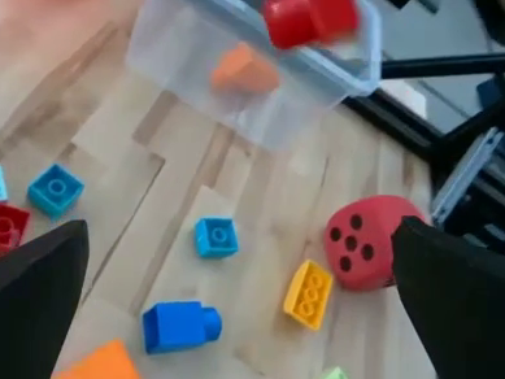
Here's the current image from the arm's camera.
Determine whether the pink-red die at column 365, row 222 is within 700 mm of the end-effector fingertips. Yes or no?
Yes.
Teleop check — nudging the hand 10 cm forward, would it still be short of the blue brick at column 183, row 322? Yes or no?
Yes.
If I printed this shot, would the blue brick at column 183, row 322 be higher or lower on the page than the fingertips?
Lower.
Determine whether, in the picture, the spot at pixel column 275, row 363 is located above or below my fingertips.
Below.
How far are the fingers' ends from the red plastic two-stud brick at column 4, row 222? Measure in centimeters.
25.4
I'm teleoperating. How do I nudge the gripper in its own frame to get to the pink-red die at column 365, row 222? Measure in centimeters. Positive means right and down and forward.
[15.6, 14.5, 28.1]
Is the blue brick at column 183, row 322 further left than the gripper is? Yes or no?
Yes.
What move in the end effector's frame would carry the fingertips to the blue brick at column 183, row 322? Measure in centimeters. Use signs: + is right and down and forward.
[-2.3, 16.8, 16.2]
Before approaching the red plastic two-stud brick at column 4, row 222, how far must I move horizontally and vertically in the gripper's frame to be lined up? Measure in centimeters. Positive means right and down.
[-15.5, 9.2]
